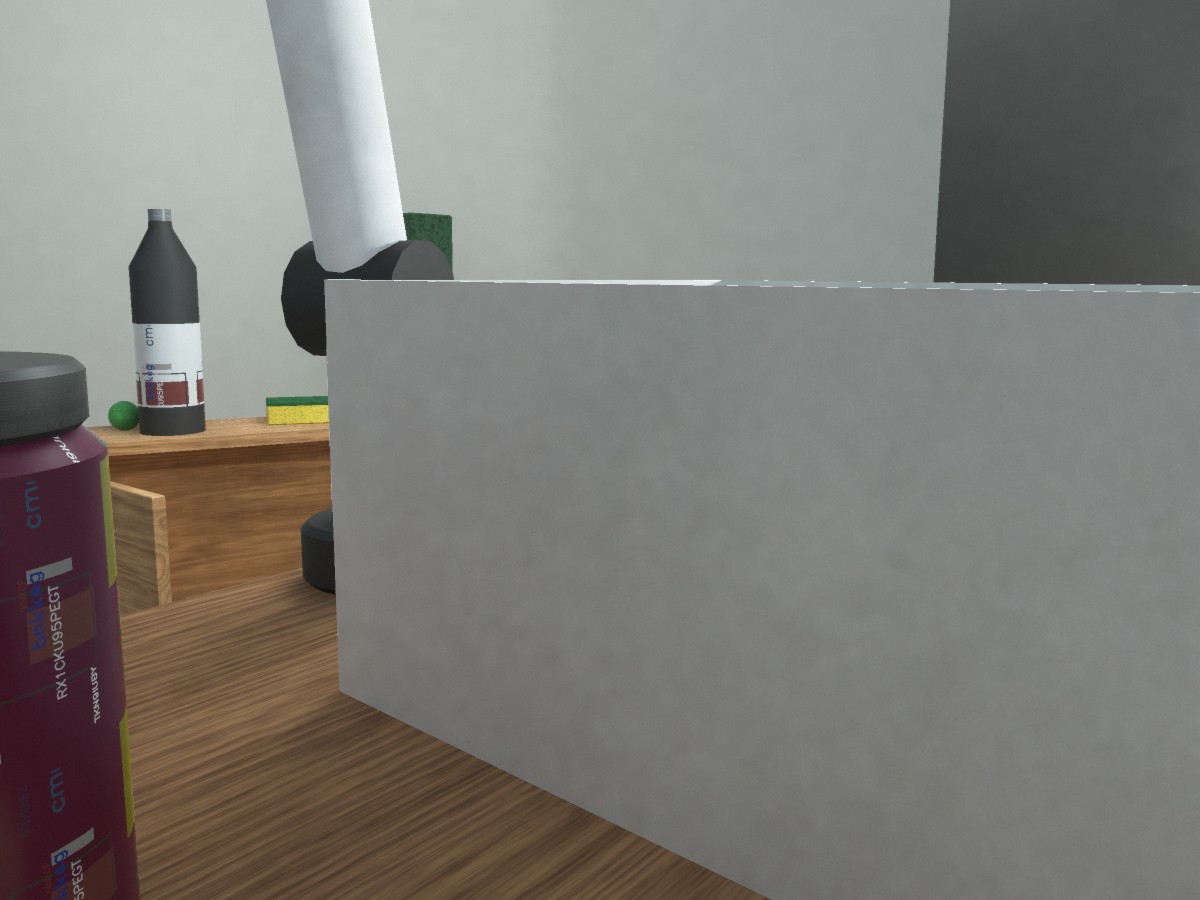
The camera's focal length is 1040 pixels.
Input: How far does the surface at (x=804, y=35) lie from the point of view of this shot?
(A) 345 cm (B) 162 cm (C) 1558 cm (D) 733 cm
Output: A
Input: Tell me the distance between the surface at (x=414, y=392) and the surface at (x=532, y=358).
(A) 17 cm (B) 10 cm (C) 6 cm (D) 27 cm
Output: C
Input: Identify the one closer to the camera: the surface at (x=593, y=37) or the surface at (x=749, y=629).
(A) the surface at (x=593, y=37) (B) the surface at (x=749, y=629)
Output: B
